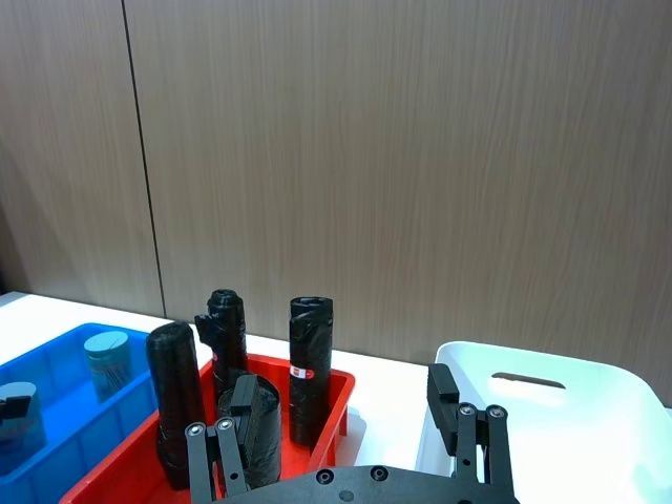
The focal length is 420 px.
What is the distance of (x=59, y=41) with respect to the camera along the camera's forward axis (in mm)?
639

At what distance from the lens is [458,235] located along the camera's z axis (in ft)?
1.802

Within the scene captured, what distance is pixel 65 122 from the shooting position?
68.4 centimetres

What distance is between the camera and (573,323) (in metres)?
0.537

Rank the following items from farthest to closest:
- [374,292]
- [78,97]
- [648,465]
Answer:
[78,97] > [374,292] > [648,465]

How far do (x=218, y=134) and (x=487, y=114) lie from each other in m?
0.375

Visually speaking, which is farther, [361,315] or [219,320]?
[361,315]

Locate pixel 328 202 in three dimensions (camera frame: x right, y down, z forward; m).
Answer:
(-0.008, -0.072, 0.591)

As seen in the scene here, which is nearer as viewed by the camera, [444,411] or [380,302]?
[444,411]

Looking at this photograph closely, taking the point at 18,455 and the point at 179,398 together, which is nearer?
the point at 179,398

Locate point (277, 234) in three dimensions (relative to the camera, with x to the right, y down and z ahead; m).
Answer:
(-0.086, -0.027, 0.632)

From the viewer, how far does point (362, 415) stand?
1.693 ft

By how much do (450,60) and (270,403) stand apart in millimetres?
434

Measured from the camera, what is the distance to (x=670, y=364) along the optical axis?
0.515 m

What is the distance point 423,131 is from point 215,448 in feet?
1.543

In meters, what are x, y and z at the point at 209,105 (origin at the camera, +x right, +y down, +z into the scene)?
(-0.182, -0.215, 0.603)

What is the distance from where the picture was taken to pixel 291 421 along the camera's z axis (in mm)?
457

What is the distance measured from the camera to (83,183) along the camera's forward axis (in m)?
0.713

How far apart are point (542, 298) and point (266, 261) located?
39.9 centimetres

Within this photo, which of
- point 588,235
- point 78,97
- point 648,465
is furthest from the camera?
point 78,97

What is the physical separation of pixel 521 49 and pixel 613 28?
3.51 inches

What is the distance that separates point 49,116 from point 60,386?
1.476ft

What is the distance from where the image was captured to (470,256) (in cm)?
55.2
